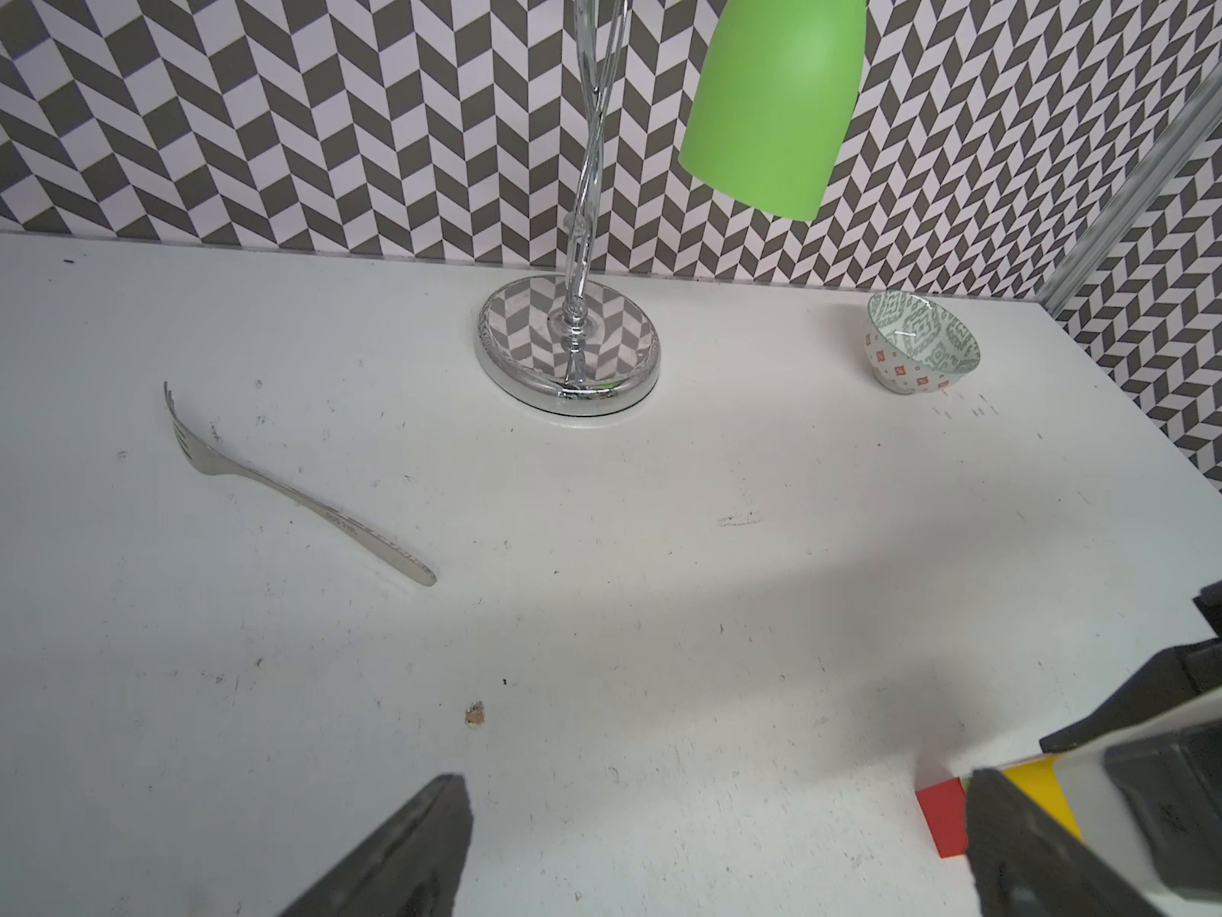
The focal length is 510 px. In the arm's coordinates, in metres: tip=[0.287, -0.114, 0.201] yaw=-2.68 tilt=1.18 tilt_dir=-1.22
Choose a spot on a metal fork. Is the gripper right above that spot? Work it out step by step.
Metal fork: at (211, 463)
Where the gripper would land: (586, 878)
Offset right in the image ≈ -0.232 m
Offset up in the image ≈ 0.174 m
Image right, in the arm's axes = (cos(yaw), sin(yaw)) = (cos(-2.68), sin(-2.68)) = (-0.895, -0.445)
Image up, in the arm's axes = (-sin(yaw), cos(yaw)) = (0.445, -0.895)
Move = offset right · image right + offset up · image up = -0.232 · (-0.895, -0.445) + 0.174 · (0.445, -0.895) = (0.285, -0.052) m
Target = tip + move = (0.287, -0.114) + (0.285, -0.052) = (0.572, -0.166) m
Distance to move = √(0.285² + (-0.052)²) = 0.290 m
Lined up (within 0.02 m)? 0.290 ≥ 0.02, so no
